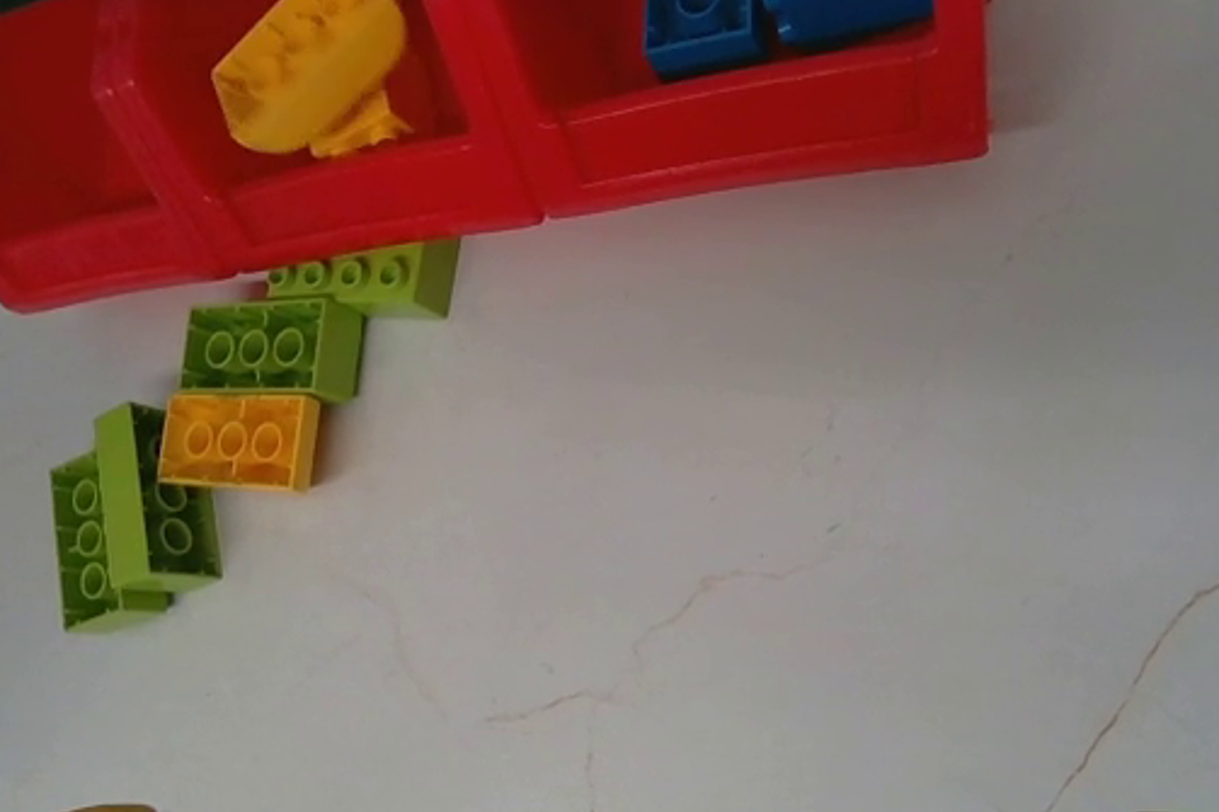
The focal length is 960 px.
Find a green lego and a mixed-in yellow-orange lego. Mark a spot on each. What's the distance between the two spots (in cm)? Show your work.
Green lego: at (161, 527), depth: about 32.9 cm
Mixed-in yellow-orange lego: at (226, 442), depth: about 32.5 cm
Offset in the image plane: about 3.8 cm
Depth offset = 32.9 - 32.5 = 0.4 cm
Straight-line distance = sqrt(offset in the image plane^2 + depth offset^2) = sqrt(3.8^2 + 0.4^2) = 3.8 cm
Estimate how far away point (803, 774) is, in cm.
25.2
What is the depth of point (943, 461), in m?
0.246
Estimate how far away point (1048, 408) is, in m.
0.237
